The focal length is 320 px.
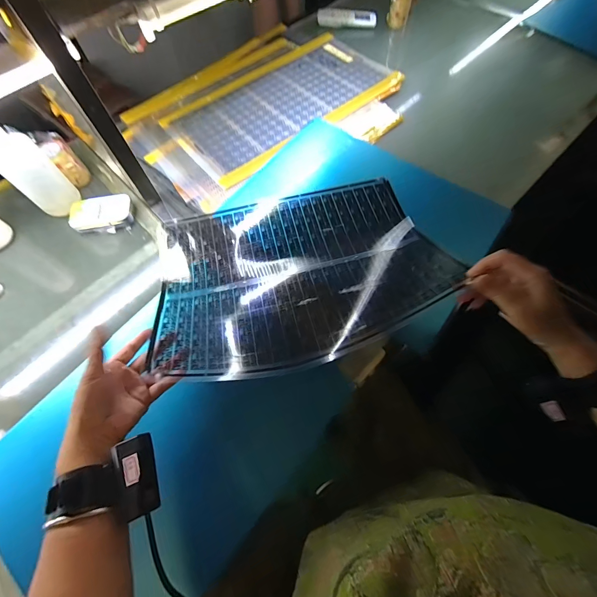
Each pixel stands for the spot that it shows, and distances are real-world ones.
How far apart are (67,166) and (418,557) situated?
0.770 meters

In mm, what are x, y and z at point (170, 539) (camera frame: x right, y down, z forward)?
(-158, 294, 404)

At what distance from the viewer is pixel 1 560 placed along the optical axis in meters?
0.398

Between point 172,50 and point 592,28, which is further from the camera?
point 172,50

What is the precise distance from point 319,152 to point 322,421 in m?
0.522

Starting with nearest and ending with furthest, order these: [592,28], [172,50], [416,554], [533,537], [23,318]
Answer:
1. [533,537]
2. [416,554]
3. [23,318]
4. [592,28]
5. [172,50]

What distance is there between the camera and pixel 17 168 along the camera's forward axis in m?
0.509

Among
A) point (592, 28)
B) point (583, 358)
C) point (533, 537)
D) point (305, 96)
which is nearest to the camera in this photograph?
point (533, 537)

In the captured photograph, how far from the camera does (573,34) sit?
0.933m

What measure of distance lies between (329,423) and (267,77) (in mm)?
784

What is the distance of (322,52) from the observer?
0.779 metres

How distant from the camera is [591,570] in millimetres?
201

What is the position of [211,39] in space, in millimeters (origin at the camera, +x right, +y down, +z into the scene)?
(-405, -1204, 1411)

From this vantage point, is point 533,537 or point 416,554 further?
point 416,554

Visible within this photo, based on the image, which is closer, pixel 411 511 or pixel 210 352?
pixel 411 511

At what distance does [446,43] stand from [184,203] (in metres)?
1.032

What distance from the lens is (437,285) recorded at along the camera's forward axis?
422 millimetres

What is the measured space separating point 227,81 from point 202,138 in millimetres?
207

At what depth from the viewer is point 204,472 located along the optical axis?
459 millimetres

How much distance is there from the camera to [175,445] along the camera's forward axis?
0.448 metres

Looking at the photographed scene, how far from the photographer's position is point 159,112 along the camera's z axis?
0.711m

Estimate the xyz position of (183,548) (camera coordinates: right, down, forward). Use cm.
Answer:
(-14.3, 30.8, 40.8)

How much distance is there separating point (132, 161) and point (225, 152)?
198 millimetres
